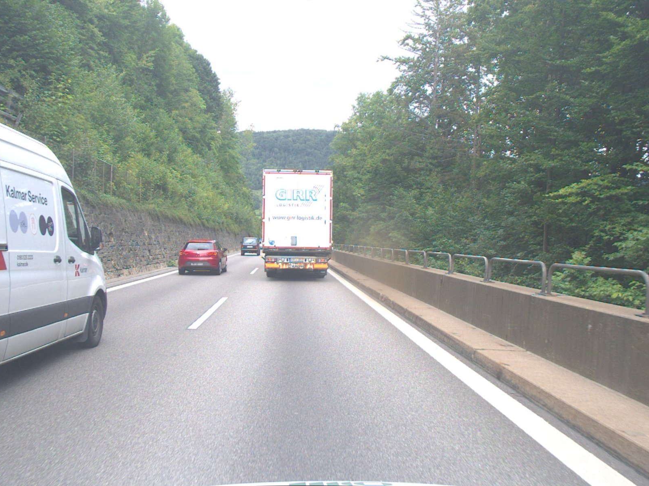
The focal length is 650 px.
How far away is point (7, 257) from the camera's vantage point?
19.7 ft

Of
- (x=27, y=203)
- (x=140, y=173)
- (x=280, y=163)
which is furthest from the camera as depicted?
(x=140, y=173)

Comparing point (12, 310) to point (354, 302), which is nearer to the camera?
point (12, 310)

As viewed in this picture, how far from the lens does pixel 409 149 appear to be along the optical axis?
2056 inches

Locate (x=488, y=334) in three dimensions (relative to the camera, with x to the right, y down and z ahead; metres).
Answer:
(2.42, 1.29, 9.77)

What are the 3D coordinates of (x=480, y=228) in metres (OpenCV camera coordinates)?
(6.92, -0.62, 29.21)

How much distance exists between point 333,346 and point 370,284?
10.8 metres

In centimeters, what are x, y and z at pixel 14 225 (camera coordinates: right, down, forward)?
(-299, -16, 625)

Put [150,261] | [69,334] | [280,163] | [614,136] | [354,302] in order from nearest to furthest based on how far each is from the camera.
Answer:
[69,334] → [354,302] → [614,136] → [280,163] → [150,261]

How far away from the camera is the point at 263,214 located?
22.8 m

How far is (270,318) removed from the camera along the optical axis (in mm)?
12522

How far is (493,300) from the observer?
10.2 meters

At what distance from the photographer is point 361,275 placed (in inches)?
991

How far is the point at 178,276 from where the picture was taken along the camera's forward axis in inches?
989

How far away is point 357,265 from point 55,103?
14251mm

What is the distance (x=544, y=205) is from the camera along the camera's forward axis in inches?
862

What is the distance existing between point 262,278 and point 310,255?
109 inches

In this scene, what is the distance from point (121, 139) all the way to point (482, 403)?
1156 inches

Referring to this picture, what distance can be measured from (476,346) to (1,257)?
5805mm

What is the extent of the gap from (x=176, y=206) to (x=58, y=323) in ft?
115

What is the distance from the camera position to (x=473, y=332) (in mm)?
9723

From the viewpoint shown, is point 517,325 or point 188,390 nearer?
point 188,390

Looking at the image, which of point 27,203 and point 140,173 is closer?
point 27,203
